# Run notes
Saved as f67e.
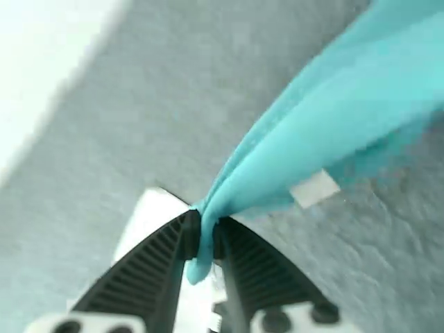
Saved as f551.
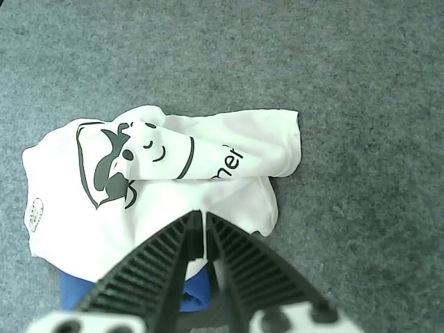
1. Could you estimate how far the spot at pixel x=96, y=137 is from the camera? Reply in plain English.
0.276 metres or so.
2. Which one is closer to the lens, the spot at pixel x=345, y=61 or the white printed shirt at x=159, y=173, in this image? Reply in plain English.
The white printed shirt at x=159, y=173 sits closer.
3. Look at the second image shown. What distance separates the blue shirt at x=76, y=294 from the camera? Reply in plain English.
It's 0.280 metres away.
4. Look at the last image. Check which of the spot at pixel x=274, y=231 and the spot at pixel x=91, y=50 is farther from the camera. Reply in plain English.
the spot at pixel x=91, y=50
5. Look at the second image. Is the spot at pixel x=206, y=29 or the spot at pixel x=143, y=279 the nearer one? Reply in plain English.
The spot at pixel x=143, y=279, I think.
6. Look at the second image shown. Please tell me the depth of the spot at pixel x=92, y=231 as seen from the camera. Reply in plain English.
0.240 metres, roughly.
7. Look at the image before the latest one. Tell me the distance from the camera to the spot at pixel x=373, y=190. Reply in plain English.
Close to 0.236 metres.
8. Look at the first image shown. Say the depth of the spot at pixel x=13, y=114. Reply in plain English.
Roughly 0.368 metres.
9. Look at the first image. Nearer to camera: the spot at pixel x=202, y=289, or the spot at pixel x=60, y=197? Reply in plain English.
It's the spot at pixel x=202, y=289.
